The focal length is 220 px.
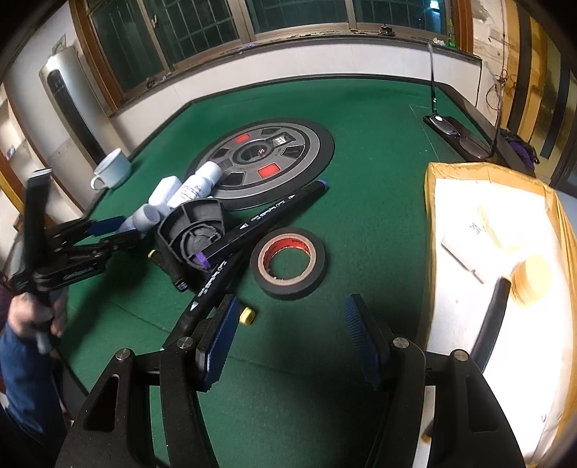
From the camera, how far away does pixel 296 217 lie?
0.217 metres

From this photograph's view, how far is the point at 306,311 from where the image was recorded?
6.43 inches

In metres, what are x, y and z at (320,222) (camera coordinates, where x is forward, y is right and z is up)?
(0.208, 0.029, 0.020)

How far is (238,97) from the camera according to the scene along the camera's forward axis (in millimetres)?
514

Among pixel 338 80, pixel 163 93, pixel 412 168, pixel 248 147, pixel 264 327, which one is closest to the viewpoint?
pixel 264 327

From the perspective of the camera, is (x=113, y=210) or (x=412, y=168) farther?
(x=113, y=210)

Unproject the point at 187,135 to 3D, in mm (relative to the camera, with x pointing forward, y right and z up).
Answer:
(423, -232, 246)

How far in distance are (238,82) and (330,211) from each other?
132.0 cm

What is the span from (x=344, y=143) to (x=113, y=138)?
1.929 m

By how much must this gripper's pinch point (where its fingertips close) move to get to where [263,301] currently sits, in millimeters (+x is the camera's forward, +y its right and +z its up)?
(45, -22, -10)

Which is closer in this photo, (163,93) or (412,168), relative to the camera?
(412,168)

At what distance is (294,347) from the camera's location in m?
0.149

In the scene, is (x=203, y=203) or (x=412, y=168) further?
(x=412, y=168)

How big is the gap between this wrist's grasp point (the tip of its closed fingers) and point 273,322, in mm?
43

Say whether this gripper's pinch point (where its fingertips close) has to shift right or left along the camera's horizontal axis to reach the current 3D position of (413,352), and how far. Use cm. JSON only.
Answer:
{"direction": "right", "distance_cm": 4.5}

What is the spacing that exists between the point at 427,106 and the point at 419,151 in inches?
8.38

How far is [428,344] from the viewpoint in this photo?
0.409 feet

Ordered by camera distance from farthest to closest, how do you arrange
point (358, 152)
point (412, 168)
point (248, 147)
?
point (248, 147)
point (358, 152)
point (412, 168)

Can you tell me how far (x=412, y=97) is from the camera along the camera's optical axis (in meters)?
0.359

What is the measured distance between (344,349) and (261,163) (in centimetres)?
24.1

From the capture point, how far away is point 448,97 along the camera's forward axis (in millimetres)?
357

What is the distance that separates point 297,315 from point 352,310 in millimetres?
66

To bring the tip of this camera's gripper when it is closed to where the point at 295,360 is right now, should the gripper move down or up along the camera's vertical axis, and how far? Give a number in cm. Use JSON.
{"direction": "down", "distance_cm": 4.7}

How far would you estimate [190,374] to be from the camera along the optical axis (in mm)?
63

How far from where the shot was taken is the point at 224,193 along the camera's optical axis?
259 mm

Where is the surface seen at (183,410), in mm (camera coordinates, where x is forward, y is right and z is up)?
(44, -30, -47)

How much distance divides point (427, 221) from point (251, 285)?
0.171m
